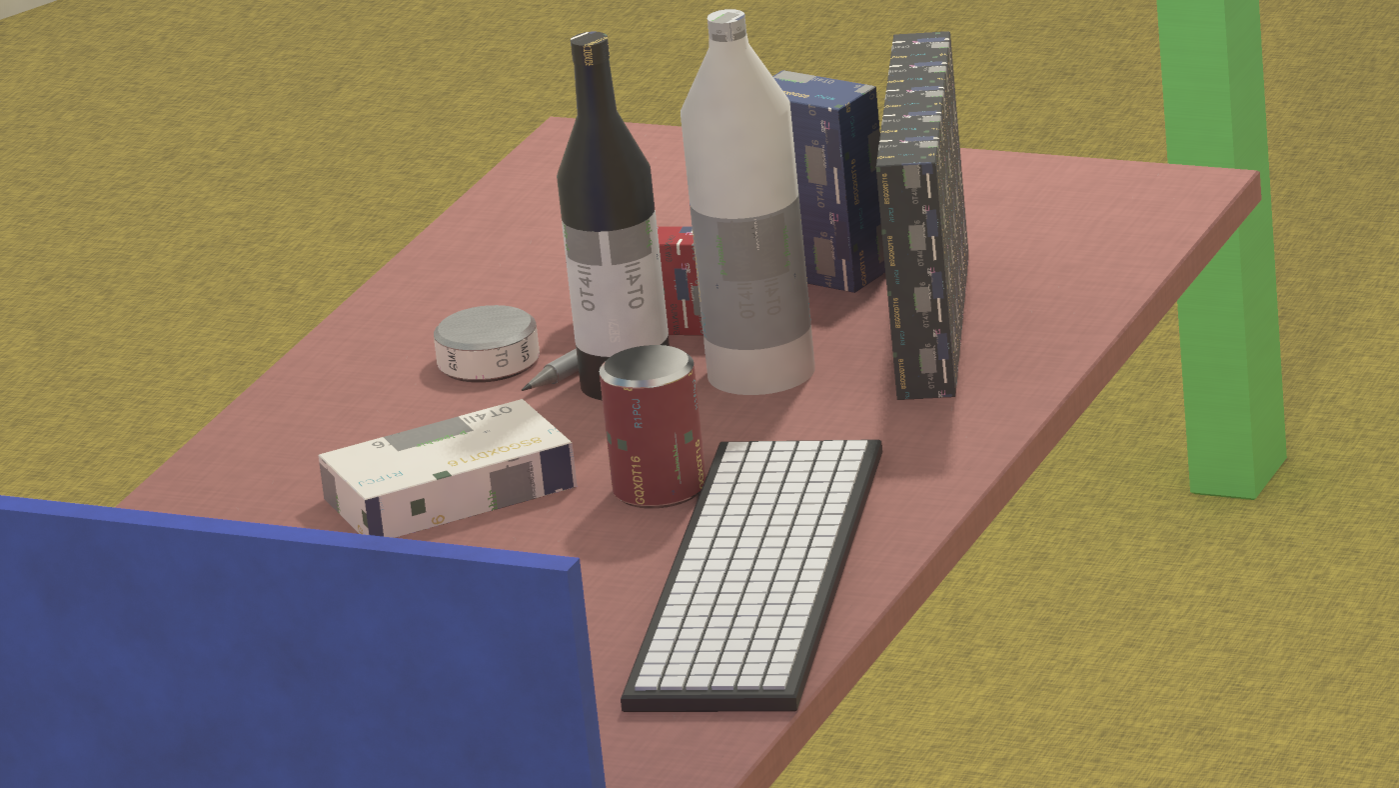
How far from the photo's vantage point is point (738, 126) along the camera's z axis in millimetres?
4852

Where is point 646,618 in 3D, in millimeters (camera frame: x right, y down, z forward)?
(-40, 169, 4598)

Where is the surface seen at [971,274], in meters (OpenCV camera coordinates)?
(0.228, -0.100, 5.128)

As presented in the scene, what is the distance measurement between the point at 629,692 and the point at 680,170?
3.368ft

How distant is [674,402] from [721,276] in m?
0.21

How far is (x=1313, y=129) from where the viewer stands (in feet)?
25.41

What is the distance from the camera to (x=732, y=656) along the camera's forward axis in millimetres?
4489

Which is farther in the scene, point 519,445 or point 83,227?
point 83,227

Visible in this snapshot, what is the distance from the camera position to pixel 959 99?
7952 millimetres

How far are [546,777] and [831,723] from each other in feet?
7.58

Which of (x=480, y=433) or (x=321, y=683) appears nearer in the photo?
(x=321, y=683)

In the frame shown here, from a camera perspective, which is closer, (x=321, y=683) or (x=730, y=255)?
(x=321, y=683)

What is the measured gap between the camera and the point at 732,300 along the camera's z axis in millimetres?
4916

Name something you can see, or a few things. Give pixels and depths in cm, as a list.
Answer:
- box (448, 470): 477.7 cm
- can (486, 343): 500.7 cm

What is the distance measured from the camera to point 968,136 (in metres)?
7.83

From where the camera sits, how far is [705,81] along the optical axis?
4.86 meters

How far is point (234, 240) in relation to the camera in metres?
7.75

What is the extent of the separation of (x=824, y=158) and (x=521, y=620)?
1101 millimetres
